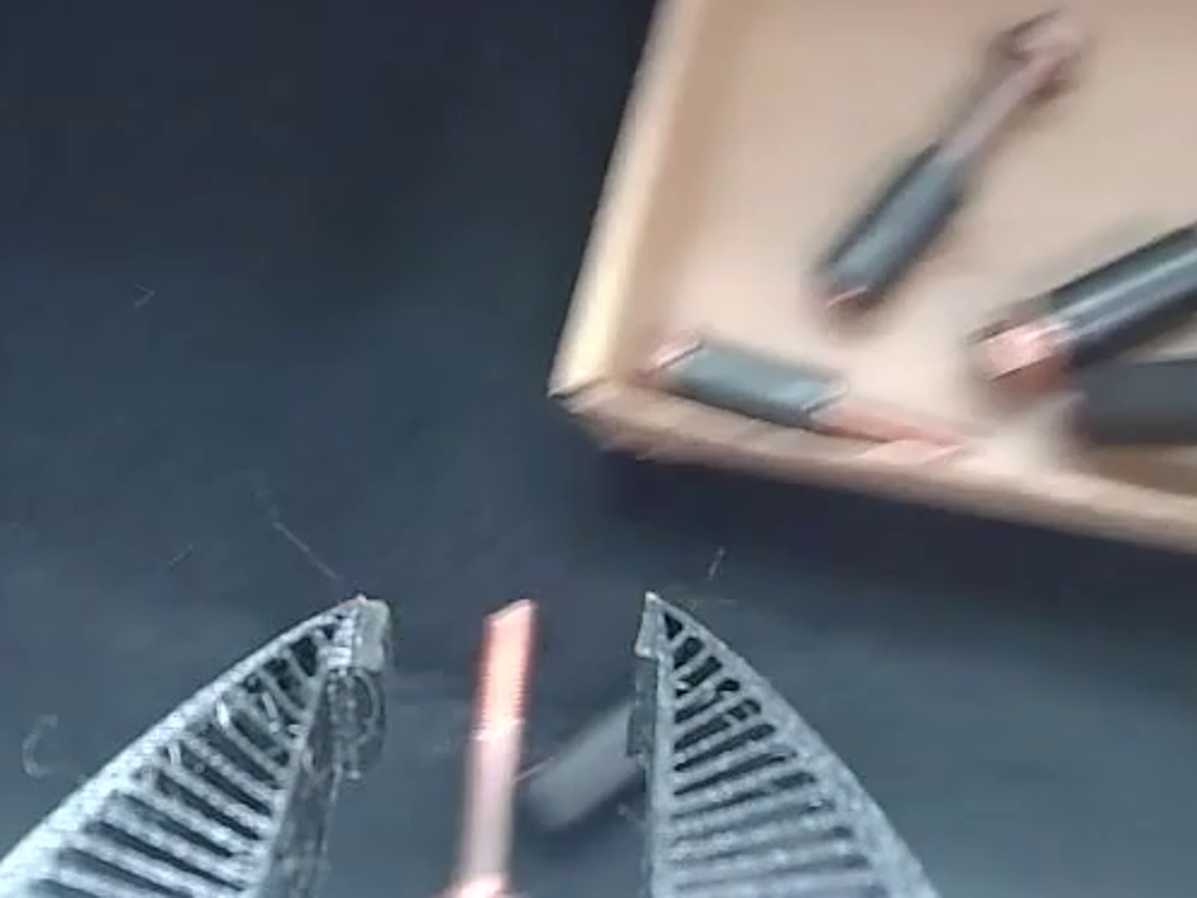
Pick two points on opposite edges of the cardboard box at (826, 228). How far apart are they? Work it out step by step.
Actual size: about 12.2 cm
Endpoints: (596, 228), (1164, 228)
Apparent size = 1164 - 596 = 568 px
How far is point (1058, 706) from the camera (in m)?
0.221
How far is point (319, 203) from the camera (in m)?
0.318
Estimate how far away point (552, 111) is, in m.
0.298
